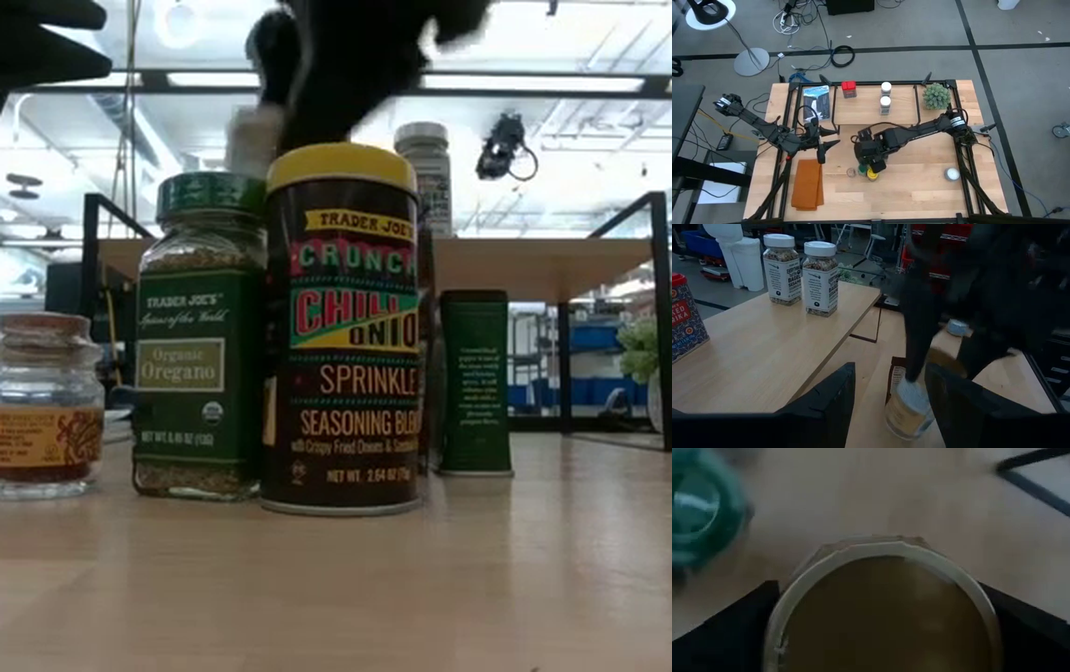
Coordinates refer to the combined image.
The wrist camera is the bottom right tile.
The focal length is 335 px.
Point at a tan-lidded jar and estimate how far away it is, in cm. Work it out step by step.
Position in the image: (882, 640)
Opposite edges: (767, 628), (999, 628)
Size in the image = 999 - 767 = 232 px
Physical size ≈ 5.6 cm
Depth = focal length * physical size / size in the image = 335 * 5.6 / 232 = 8.1 cm
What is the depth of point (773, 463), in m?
0.24
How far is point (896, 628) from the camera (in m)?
0.08
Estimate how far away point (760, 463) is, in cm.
23.4
